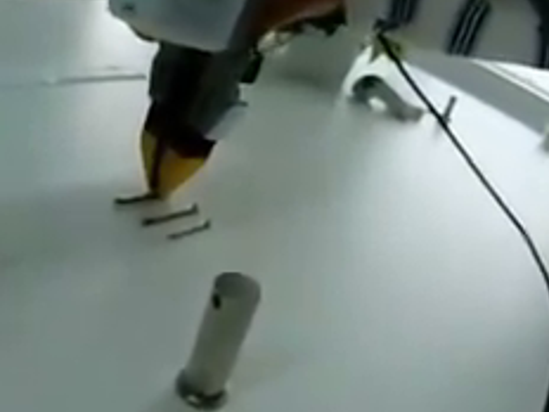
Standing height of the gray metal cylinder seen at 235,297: 6.6 centimeters
